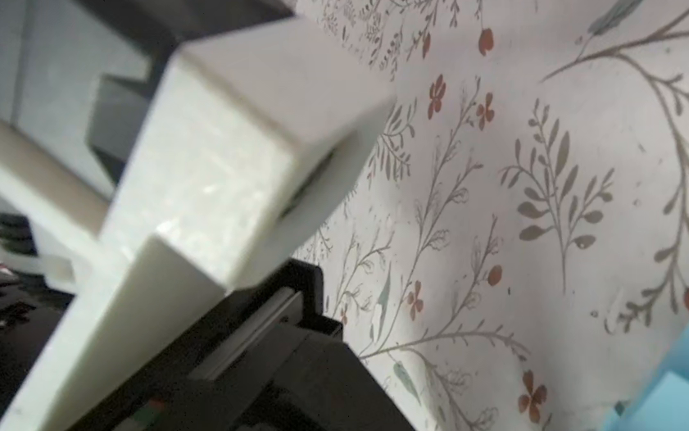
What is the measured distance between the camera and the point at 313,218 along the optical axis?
0.318ft

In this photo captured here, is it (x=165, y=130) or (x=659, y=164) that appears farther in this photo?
(x=659, y=164)

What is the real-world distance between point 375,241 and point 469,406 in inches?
4.49

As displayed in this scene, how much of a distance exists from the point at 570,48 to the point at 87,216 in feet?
0.390

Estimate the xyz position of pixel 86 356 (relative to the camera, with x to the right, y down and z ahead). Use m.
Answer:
(-0.038, 0.021, 0.104)

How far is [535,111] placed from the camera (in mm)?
157

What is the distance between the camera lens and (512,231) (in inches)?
6.30

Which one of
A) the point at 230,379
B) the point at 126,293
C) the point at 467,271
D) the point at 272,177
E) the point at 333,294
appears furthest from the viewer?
the point at 333,294

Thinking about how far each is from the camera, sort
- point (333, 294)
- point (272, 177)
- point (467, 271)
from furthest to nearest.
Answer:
1. point (333, 294)
2. point (467, 271)
3. point (272, 177)

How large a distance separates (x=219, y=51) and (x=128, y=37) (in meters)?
0.010

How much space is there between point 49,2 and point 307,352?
8.1cm

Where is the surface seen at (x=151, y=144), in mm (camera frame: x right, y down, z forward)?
(-23, -9, 82)

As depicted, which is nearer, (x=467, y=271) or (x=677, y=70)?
(x=677, y=70)

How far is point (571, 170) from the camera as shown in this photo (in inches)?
5.40

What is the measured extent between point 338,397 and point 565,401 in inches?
2.13

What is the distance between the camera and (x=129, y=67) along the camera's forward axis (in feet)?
0.264

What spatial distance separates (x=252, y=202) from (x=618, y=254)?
8.3 centimetres

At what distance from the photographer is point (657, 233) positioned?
105mm

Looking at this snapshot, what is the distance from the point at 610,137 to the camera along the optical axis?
0.406 ft

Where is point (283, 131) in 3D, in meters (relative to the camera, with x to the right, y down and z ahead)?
(-0.007, -0.010, 0.074)

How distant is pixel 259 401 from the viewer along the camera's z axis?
12.7 cm

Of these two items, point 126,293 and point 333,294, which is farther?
point 333,294

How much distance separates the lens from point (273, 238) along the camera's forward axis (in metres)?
0.086
